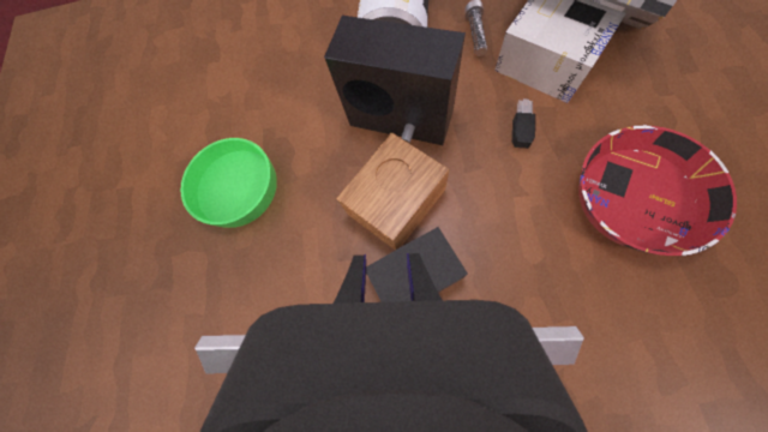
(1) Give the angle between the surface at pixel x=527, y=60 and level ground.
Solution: 90 deg.
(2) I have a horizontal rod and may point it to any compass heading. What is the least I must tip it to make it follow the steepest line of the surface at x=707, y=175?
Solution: 70 deg.
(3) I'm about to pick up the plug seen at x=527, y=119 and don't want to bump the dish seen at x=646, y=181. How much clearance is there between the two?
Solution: 4.3 cm.
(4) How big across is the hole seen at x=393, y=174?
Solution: 2.8 cm.
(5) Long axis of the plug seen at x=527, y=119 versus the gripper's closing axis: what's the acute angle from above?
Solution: 79 deg.
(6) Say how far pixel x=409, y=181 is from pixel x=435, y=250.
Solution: 5.6 cm.
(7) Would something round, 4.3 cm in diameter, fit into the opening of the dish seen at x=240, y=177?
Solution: Yes.
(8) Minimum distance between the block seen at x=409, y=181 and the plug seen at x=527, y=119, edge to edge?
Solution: 7.2 cm.
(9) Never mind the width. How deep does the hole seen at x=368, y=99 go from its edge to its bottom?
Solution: 2.7 cm.
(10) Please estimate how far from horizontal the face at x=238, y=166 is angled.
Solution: 0 deg.
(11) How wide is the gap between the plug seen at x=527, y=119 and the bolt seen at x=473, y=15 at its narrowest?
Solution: 6.3 cm.
